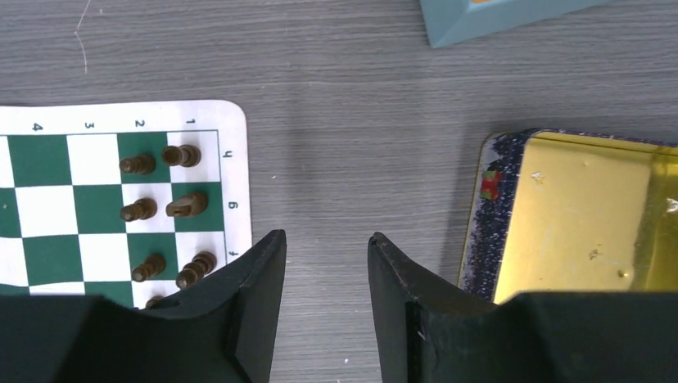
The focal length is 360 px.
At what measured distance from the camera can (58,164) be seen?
0.828ft

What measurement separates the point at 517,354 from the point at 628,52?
0.31m

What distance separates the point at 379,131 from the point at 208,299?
20.0cm

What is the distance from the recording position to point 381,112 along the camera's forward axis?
0.26 m

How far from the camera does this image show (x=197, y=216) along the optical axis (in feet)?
0.85

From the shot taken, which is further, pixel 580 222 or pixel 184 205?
pixel 580 222

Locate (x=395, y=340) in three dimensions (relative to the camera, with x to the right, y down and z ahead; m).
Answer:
(0.014, 0.036, 0.086)

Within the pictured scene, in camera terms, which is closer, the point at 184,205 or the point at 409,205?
the point at 184,205

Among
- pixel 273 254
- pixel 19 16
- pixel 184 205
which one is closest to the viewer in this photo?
pixel 273 254

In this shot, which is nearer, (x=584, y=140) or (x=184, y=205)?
(x=184, y=205)

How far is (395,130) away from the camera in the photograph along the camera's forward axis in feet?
0.84

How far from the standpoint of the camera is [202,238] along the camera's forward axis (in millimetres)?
260

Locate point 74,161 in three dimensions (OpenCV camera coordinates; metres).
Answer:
(-0.193, -0.022, 0.253)

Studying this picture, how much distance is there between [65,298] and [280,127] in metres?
0.23

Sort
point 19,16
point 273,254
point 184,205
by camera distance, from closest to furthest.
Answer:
point 273,254 → point 184,205 → point 19,16

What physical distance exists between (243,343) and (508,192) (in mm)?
185

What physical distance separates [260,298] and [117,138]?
219 millimetres

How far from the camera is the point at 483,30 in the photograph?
0.763 ft

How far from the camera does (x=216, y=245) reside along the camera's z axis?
26.1 cm

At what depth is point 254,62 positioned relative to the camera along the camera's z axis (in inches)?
9.85

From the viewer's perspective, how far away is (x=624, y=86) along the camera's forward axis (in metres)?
0.26

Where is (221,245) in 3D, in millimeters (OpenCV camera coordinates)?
(-88, 40, 261)

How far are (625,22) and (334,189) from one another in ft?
0.77
